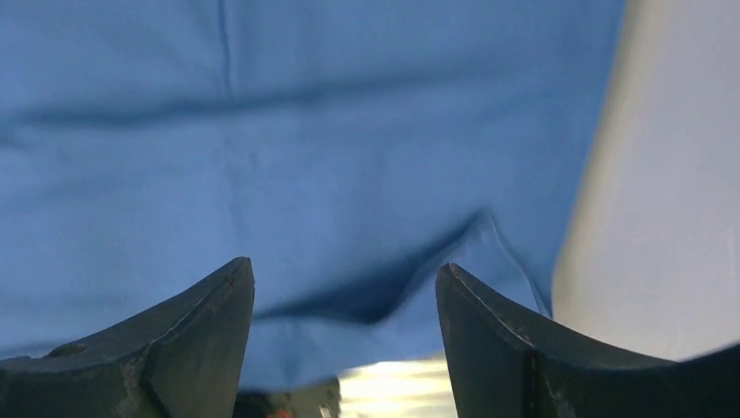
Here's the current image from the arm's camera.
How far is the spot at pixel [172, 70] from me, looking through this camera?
0.297 meters

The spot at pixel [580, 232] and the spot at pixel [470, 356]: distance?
0.331 meters

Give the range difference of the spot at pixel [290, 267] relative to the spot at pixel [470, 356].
0.266 meters

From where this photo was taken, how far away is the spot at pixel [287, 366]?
0.405 meters

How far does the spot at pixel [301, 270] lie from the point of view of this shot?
0.373 meters

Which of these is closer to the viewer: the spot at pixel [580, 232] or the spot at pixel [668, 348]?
The spot at pixel [668, 348]

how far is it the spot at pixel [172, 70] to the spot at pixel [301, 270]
0.182 meters

